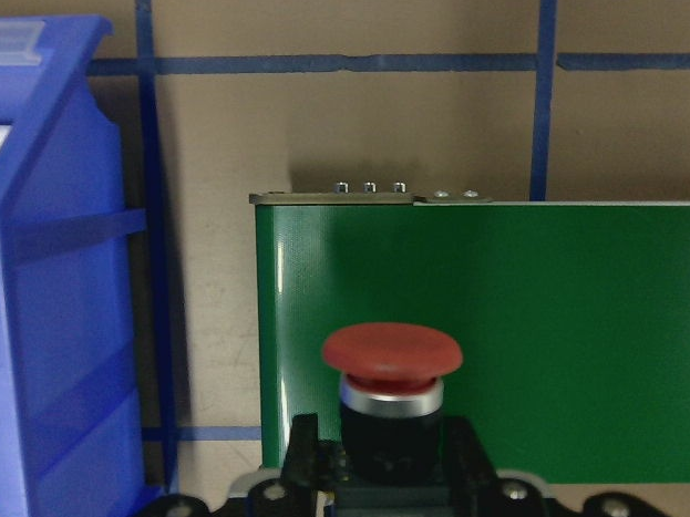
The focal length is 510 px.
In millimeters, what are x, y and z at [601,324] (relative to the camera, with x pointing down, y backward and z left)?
(34, -262, -132)

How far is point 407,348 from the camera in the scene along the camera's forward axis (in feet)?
0.48

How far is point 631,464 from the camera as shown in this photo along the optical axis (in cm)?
27.2

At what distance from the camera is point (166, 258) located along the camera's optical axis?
12.95 inches

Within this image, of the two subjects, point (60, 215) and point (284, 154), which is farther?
point (284, 154)

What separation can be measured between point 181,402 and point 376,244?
186 mm

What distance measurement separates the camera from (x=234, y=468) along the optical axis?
0.35 m

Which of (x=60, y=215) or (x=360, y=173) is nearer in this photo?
(x=60, y=215)

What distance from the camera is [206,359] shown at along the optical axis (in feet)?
1.11

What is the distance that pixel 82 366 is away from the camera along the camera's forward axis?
0.871 ft

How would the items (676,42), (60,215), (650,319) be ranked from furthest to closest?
(676,42) → (650,319) → (60,215)

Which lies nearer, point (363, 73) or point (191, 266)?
point (363, 73)

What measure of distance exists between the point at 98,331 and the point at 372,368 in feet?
0.67

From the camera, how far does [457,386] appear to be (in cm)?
26.8

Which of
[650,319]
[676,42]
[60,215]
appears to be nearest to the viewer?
[60,215]

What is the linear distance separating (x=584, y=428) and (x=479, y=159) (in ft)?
0.54

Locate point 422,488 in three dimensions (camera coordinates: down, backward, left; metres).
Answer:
(0.052, -0.115, -0.017)

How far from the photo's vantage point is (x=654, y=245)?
25.5 centimetres

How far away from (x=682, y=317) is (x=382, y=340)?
0.638 ft

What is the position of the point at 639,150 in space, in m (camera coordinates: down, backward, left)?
(-0.067, -0.314, -0.181)

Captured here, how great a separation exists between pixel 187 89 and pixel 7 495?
0.750 ft

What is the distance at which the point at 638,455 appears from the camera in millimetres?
272

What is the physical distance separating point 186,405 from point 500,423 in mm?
203
